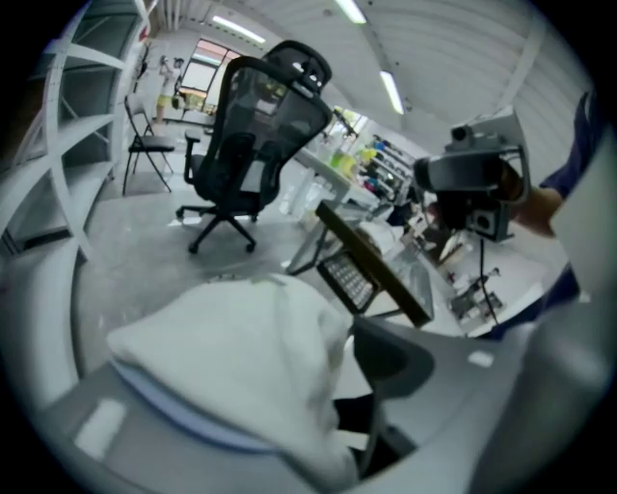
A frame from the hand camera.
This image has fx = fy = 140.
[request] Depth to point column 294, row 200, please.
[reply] 165.8 cm
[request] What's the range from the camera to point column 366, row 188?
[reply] 96.3 cm
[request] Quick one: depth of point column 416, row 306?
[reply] 38.5 cm
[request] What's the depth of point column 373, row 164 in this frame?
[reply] 349.8 cm
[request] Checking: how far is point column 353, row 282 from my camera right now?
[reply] 86.7 cm
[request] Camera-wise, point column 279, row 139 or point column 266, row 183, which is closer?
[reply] Point column 279, row 139
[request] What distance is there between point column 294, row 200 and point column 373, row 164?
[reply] 317.7 cm
